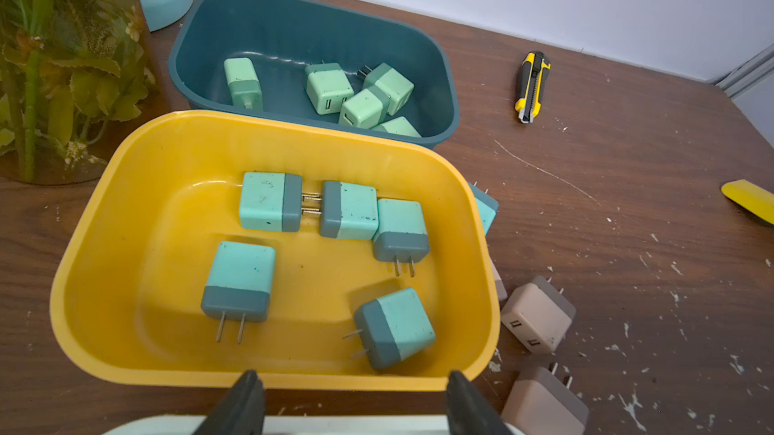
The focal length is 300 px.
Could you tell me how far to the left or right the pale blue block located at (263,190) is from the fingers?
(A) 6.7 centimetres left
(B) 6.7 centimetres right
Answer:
(A)
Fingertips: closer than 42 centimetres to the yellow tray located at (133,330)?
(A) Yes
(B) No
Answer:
(A)
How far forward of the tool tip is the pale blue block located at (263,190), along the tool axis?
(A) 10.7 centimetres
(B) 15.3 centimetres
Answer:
(B)
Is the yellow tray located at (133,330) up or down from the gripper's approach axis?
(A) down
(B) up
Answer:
(A)
